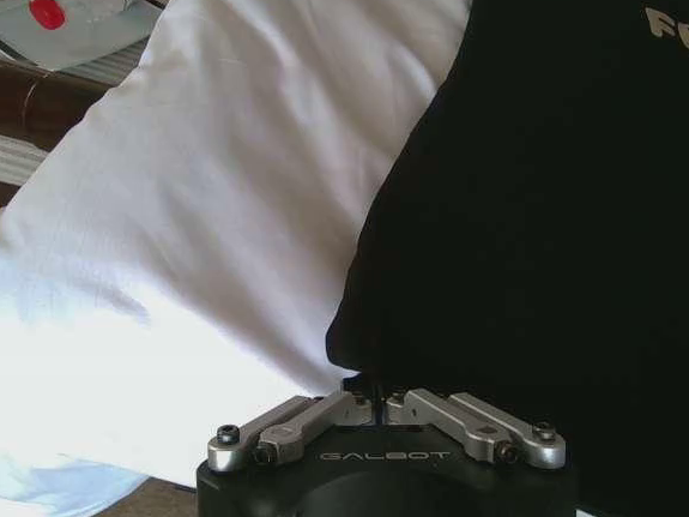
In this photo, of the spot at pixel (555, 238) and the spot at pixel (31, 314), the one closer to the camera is the spot at pixel (31, 314).
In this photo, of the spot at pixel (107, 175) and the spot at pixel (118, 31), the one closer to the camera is the spot at pixel (107, 175).
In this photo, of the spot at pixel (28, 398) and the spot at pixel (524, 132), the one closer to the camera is the spot at pixel (28, 398).
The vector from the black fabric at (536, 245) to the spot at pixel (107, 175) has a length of 0.23 meters.
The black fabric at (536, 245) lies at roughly 0.26 meters from the camera.
